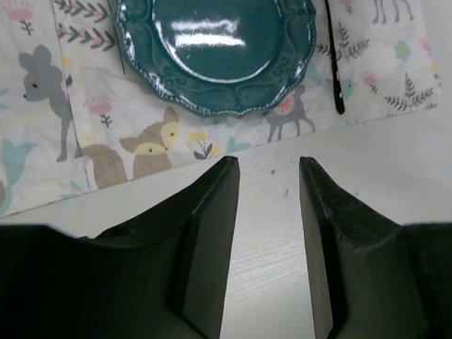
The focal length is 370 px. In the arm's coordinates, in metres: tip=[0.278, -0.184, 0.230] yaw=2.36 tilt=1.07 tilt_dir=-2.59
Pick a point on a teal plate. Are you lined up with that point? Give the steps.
Teal plate: at (215, 13)
Where the gripper would land if lowered straight down: (186, 168)
Offset right in the image ~ 0.023 m
Offset up in the image ~ 0.155 m
Image right, in the arm's axes = (cos(yaw), sin(yaw)) = (cos(2.36), sin(2.36)) = (-0.710, 0.704)
Image up, in the arm's axes = (-sin(yaw), cos(yaw)) = (-0.704, -0.710)
Move = offset right * image right + offset up * image up = 0.023 * (-0.710, 0.704) + 0.155 * (-0.704, -0.710) = (-0.125, -0.094) m
Goal = tip + move = (0.278, -0.184) + (-0.125, -0.094) = (0.153, -0.278) m
Length of the move = sqrt((-0.125)**2 + (-0.094)**2) = 0.156 m
Lined up (within 0.02 m)? 0.156 >= 0.02, so no
